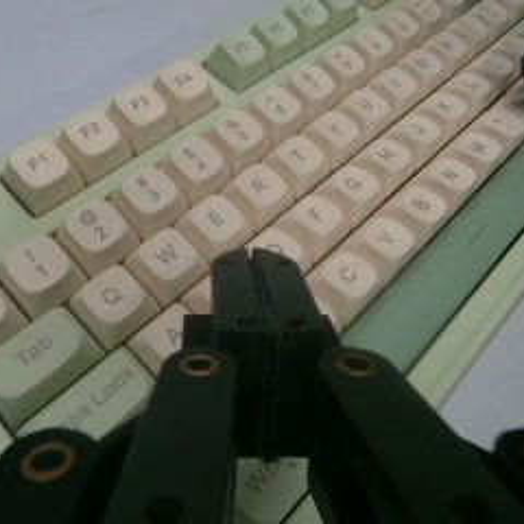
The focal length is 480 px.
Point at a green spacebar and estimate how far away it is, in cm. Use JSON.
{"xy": [396, 328], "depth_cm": 12.6}
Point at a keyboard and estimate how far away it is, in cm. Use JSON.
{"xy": [337, 140], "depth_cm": 15.9}
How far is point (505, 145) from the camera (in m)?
0.166
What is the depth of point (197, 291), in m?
0.128
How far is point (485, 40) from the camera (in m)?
0.200
